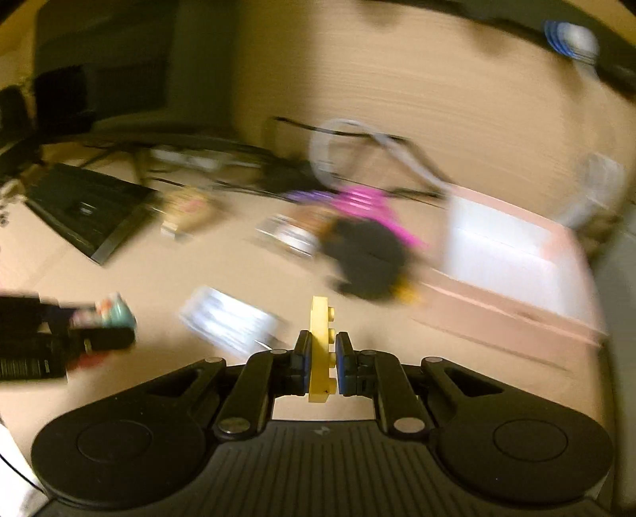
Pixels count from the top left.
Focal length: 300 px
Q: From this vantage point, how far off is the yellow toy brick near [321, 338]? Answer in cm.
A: Close to 13.8 centimeters.
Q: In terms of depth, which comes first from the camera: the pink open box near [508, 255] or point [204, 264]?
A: Looks like point [204, 264].
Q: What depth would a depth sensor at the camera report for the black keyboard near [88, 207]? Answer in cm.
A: Maybe 32.9 centimeters.
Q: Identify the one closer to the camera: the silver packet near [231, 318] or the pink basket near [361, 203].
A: The silver packet is nearer the lens.
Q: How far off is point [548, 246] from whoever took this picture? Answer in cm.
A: Estimated at 35.0 centimeters.
